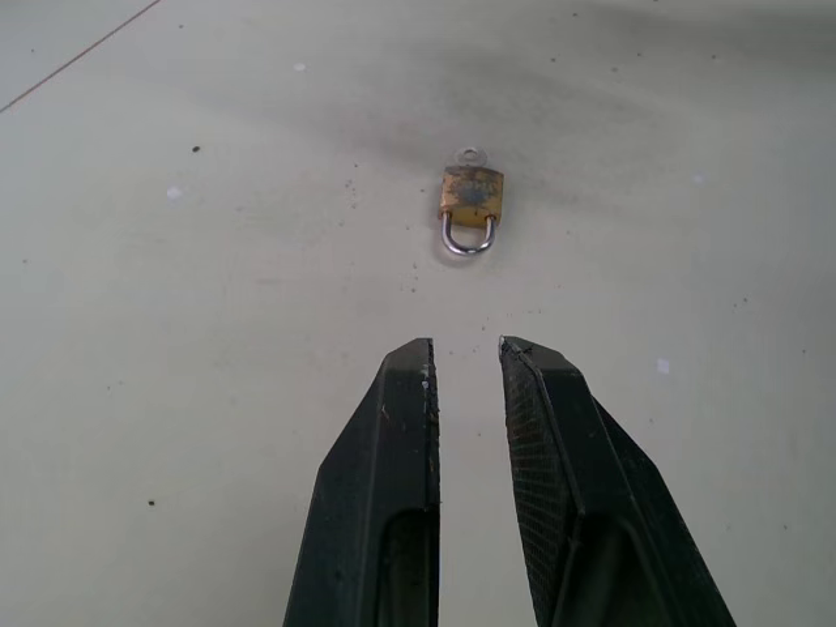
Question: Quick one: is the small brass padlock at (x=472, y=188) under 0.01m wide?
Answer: nope

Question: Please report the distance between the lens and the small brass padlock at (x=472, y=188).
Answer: Somewhere near 19.0cm.

